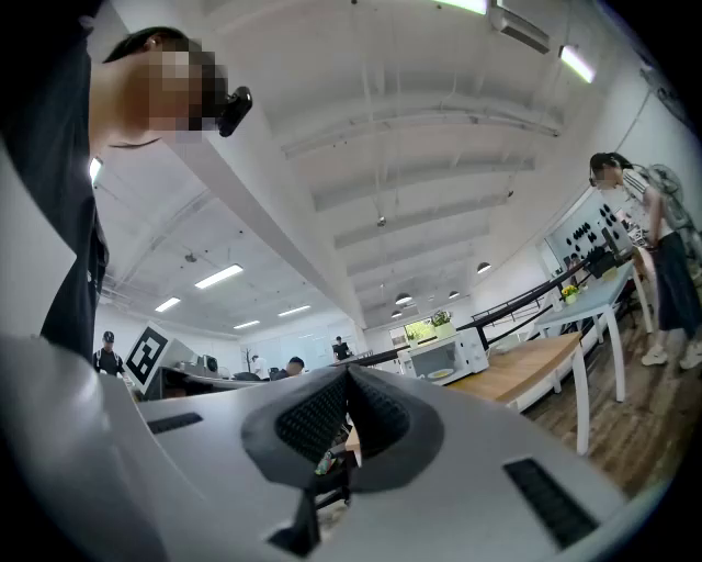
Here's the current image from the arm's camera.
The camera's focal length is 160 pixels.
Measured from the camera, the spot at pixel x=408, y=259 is 5.06 meters away.
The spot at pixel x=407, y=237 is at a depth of 4.35 meters.
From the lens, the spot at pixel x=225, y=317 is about 4.89 meters away.
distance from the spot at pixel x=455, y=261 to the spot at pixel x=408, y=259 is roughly 2.35 meters
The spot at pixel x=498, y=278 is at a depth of 4.81 meters.
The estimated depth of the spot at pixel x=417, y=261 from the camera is 5.27 meters.
